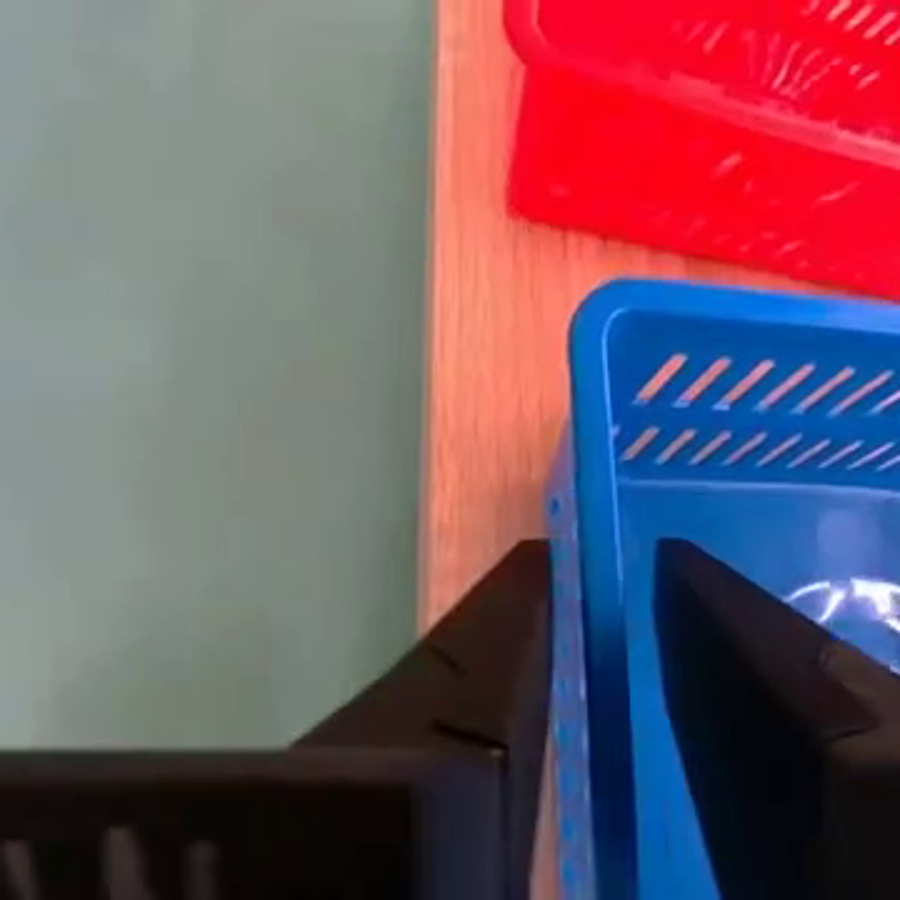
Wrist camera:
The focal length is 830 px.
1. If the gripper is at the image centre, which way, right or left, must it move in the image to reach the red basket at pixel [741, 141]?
right
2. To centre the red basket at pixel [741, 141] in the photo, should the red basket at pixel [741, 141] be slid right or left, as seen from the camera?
left
